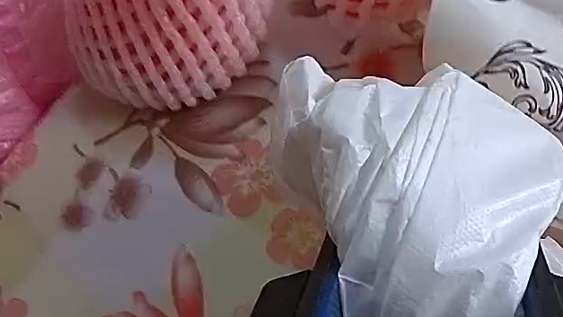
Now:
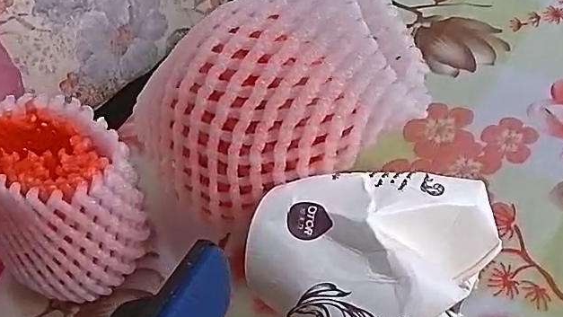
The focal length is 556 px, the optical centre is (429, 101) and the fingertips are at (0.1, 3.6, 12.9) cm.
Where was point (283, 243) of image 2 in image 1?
[472, 5]
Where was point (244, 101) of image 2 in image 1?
out of view
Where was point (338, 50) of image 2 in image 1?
out of view
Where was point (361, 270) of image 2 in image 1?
[554, 31]
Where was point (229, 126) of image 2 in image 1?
out of view
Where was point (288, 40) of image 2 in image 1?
out of view
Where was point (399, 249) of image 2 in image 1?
out of view
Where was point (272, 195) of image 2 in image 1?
out of view
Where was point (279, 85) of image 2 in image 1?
out of view
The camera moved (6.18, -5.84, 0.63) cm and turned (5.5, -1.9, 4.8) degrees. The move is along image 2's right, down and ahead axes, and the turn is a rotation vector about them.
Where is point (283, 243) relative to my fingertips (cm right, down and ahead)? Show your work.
Same point in image 1: (472, 5)
Lens distortion: small
Corrected for the turn = (472, 5) rotated by (-5.5, 1.9, -4.8) degrees = (484, 55)
Shift in x = 484 − 283 = 201 px
Pixels from centre = 484 − 429 = 55 px
Depth = (focal length × move right − pixels from centre × move ahead) / shift = (556 × 6.18 − 55 × 0.63) / 201 = (3436.08 − 34.65) / 201 = 3401.43 / 201 = 16.9 cm
Right of the camera ≈ -4.7 cm
Down from the camera ≈ 4.6 cm
From the fingertips = (right, down, depth) − fingertips = (-4.7, 4.6, 16.9) − (0.1, 3.6, 12.9) = (-4.8, 1.0, 4.0) cm
If I closed now, would that point be between the fingertips? no
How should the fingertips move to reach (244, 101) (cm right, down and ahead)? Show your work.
Same point in image 1: out of view, so can't triangulate
Depth by eye ≈ 17.6 cm
Right of the camera ≈ -6.1 cm
Down from the camera ≈ 0.0 cm
From the fingertips = (right, down, depth) − fingertips = (-6.1, 0.0, 17.6) − (0.1, 3.6, 12.9) = (-6.2, -3.6, 4.7) cm
If I closed now, would that point be between the fingertips? no
